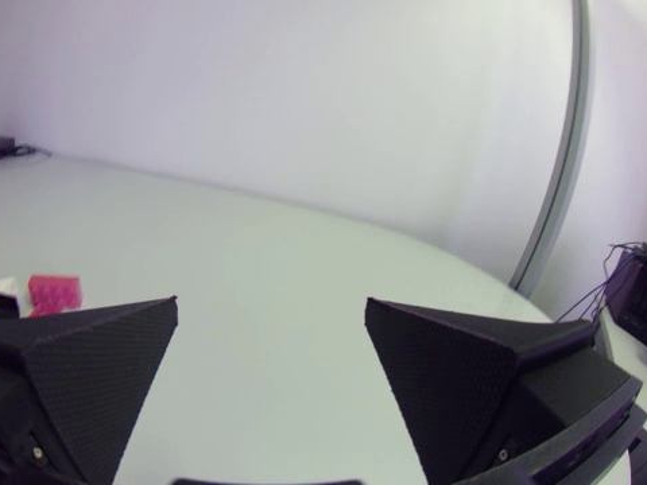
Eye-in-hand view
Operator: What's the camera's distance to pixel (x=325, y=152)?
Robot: 29.3 in
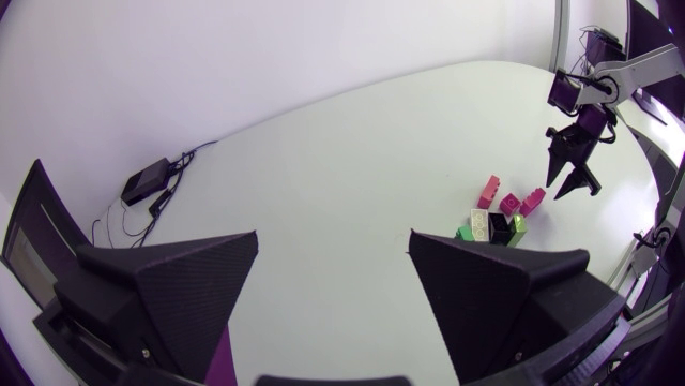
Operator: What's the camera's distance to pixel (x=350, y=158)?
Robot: 22.6 in
